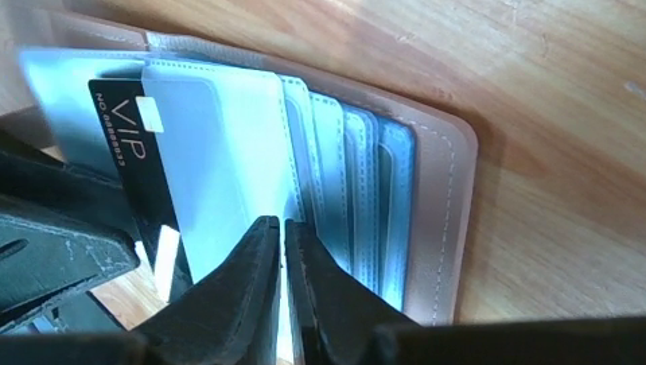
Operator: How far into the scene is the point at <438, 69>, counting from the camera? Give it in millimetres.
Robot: 114
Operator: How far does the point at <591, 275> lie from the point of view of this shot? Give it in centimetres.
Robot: 11.5
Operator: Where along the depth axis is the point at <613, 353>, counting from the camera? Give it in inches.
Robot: 1.3
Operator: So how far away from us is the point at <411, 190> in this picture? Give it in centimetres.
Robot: 12.9
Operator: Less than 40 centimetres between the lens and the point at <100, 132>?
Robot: yep
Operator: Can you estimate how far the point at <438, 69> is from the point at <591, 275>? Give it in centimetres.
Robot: 5.0
